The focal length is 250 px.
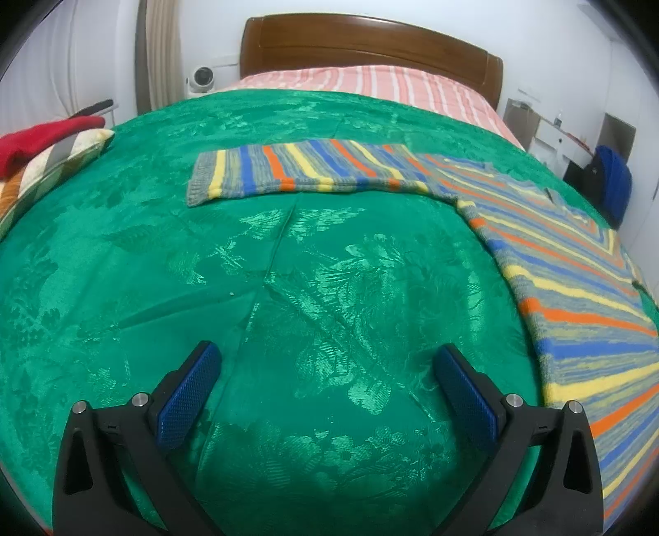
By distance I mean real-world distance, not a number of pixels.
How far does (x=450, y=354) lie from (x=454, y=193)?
0.192 metres

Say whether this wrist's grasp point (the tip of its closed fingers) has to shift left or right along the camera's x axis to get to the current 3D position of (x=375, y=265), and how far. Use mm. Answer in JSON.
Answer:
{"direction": "right", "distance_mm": 28}

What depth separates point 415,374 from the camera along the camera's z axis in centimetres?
10.4

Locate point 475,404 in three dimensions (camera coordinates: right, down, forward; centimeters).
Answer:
(5.1, 4.4, 6.9)

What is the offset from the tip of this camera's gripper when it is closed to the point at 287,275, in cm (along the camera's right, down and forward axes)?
(-2.1, -3.4, 0.5)

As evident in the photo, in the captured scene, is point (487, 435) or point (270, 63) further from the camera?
point (270, 63)

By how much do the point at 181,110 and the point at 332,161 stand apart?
541 millimetres

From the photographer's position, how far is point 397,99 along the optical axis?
102.3 centimetres

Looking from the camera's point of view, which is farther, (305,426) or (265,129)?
(265,129)

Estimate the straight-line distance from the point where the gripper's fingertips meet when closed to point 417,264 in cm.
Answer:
7.2

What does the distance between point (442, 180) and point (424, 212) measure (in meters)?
0.086

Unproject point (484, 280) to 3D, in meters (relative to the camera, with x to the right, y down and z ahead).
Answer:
(0.102, 0.004, 0.143)

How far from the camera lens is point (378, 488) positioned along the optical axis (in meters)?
0.069

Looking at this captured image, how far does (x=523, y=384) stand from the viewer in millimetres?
93

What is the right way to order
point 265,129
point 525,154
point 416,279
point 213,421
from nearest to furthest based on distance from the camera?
point 213,421, point 416,279, point 265,129, point 525,154

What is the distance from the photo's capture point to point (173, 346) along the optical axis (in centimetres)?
9.6

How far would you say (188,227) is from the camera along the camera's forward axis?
156 millimetres

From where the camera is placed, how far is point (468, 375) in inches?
3.13

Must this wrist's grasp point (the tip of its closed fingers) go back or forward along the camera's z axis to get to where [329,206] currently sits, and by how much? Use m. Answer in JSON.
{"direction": "forward", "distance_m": 0.054}

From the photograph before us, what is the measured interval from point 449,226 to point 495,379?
0.417 feet

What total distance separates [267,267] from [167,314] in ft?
0.196

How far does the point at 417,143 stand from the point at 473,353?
0.367 metres

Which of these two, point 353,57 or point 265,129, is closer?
point 265,129

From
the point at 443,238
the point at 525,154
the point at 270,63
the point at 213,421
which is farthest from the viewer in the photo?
the point at 270,63

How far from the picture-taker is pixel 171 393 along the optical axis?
0.067 metres

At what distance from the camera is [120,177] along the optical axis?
0.699ft

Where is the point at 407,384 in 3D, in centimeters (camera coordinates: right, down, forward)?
(3.5, 4.8, 10.1)
